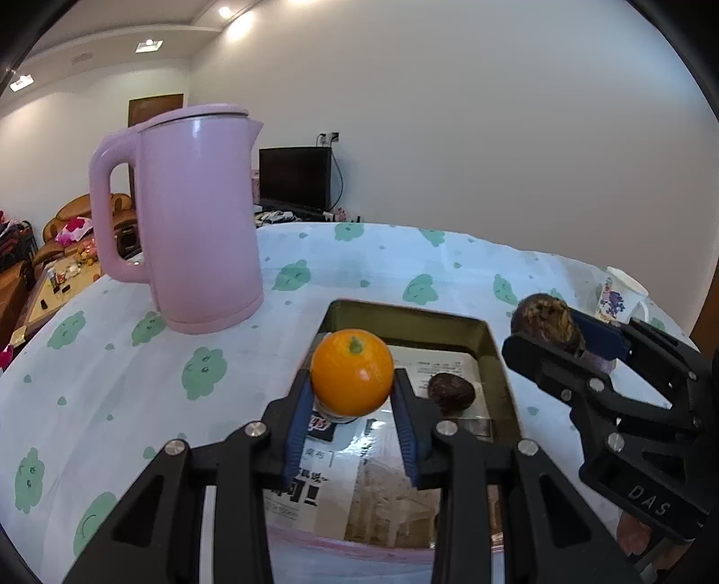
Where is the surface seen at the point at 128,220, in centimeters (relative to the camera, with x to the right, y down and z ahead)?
(-252.3, -97.8, 222.7)

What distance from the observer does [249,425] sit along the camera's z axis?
0.253 ft

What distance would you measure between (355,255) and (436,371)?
0.691ft

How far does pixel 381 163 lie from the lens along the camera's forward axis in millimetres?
1477

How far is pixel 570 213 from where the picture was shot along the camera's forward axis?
94.3 cm

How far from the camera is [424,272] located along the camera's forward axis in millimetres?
388

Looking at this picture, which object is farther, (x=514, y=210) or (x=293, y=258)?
(x=514, y=210)

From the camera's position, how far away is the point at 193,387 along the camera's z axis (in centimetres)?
19.7

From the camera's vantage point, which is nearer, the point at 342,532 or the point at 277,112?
the point at 342,532

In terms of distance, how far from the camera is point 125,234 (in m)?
2.111

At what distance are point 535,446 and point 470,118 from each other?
151.3cm

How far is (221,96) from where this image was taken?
7.050 ft

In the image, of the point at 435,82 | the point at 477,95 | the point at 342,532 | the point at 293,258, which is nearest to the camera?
the point at 342,532

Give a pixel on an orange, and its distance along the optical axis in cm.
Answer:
[352,371], 9.9 cm

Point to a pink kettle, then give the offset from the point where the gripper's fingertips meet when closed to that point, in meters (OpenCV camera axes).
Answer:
(193, 216), offset (-0.144, -0.118, 0.082)

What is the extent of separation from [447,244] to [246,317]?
311 mm

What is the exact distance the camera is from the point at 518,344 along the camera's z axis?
4.05 inches

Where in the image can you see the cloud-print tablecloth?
(113, 360)

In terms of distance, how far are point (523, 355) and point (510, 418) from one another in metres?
0.079

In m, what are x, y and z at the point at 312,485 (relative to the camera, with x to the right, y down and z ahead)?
(-0.024, 0.110, 0.143)

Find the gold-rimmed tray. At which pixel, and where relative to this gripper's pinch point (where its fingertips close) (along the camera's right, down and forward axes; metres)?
(492, 355), offset (0.117, 0.006, 0.075)
